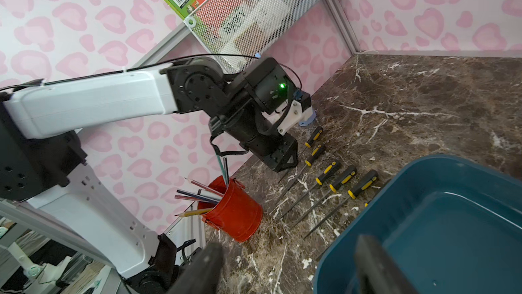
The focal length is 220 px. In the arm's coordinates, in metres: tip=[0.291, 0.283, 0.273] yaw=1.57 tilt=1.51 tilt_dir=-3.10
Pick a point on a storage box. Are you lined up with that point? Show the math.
Storage box: pixel (468, 237)
Going straight down, the gripper lands: below the picture
Error right in the picture ≈ 0.094 m
Error up in the picture ≈ 0.115 m
Picture right, in the arm's axes = (cos(yaw), sin(yaw)) = (cos(1.57), sin(1.57)) = (0.001, 1.000)
Picture up, in the arm's axes = (-sin(yaw), cos(yaw)) = (-1.000, 0.001)
Move = error right × picture right + error up × picture up = 0.094 × (0.001, 1.000) + 0.115 × (-1.000, 0.001) = (-0.115, 0.094) m
Goal = tip + move = (0.291, 0.283) + (-0.115, 0.094) = (0.176, 0.377) m
Length of the move = √((-0.115)² + 0.094²) = 0.149 m
Lined up (within 0.02 m)? 0.149 ≥ 0.02, so no
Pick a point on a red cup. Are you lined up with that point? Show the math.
Red cup: pixel (235, 213)
Going straight down, the gripper lands: below the picture
Error right in the picture ≈ -0.258 m
Error up in the picture ≈ 0.264 m
Picture right, in the arm's axes = (cos(yaw), sin(yaw)) = (cos(1.57), sin(1.57)) = (0.001, 1.000)
Picture up, in the arm's axes = (-sin(yaw), cos(yaw)) = (-1.000, 0.001)
Move = error right × picture right + error up × picture up = -0.258 × (0.001, 1.000) + 0.264 × (-1.000, 0.001) = (-0.264, -0.258) m
Goal = tip + move = (0.291, 0.283) + (-0.264, -0.258) = (0.027, 0.025) m
Length of the move = √((-0.264)² + (-0.258)²) = 0.369 m
Lined up (within 0.02 m)? 0.369 ≥ 0.02, so no
